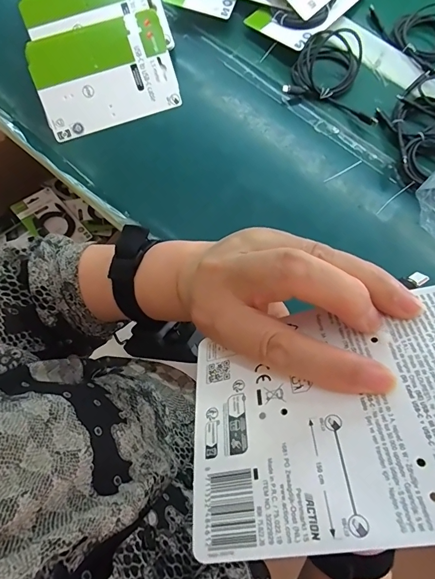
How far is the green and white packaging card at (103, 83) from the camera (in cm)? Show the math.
Edges: (37, 94), (169, 53)
Actual size ≈ 18.9 cm
Size in the image = √((169 - 37)² + (94 - 53)²) = 138 px
Focal length ≈ 380 px
Depth = focal length · actual size / size in the image = 380 · 18.9 / 138 = 52.0 cm
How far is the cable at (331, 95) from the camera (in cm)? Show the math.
Edges: (348, 28), (349, 113)
Actual size ≈ 11.4 cm
Size in the image = √((349 - 348)² + (113 - 28)²) = 85 px
Depth = focal length · actual size / size in the image = 380 · 11.4 / 85 = 51.0 cm
